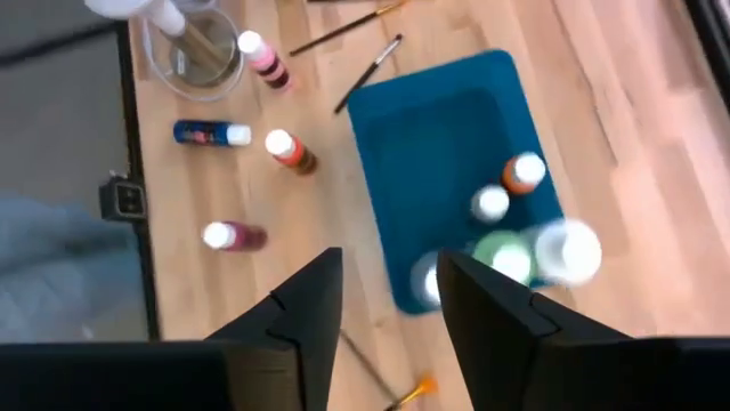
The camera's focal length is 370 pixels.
For the white cap at (530, 170) to be deleted by the crop, which half of the frame should be trimmed off, right or left?
(A) left (B) right
Answer: (B) right
Using clock directions with 12 straight ahead, is the white cap at (530, 170) nearer 3 o'clock or 9 o'clock for someone behind the camera facing the same way?
(A) 9 o'clock (B) 3 o'clock
Answer: (B) 3 o'clock
